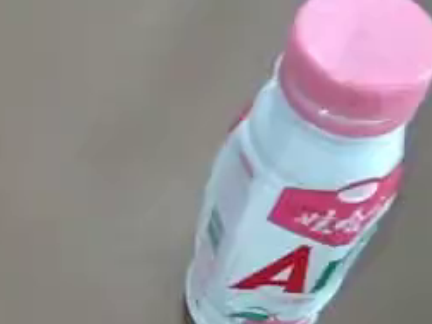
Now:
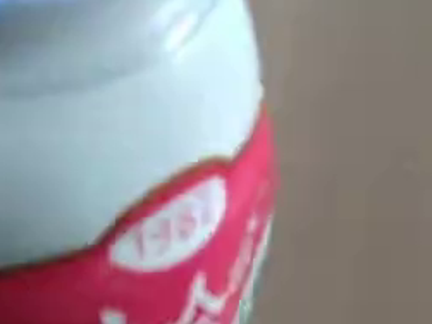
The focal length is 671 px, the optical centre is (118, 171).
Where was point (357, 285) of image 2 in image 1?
[408, 200]
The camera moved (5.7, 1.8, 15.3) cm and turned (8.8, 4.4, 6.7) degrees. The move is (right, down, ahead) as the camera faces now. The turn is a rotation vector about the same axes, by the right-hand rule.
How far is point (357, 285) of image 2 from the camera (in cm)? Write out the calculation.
In image 1: (408, 200)
Lens distortion: small
With the camera's turn undone = (408, 200) rotated by (-8.8, -4.4, -6.7) degrees = (360, 271)
Disparity in y = 271 - 285 = -14 px
Pixels from centre = 271 - 171 = 100 px
Depth = (focal length * move down - pixels from centre * move ahead) / disparity = (671 * 1.8 - 100 * 15.3) / (-14) = (1207.8 - 1530) / (-14) = -322.2 / (-14) = 23.0 cm
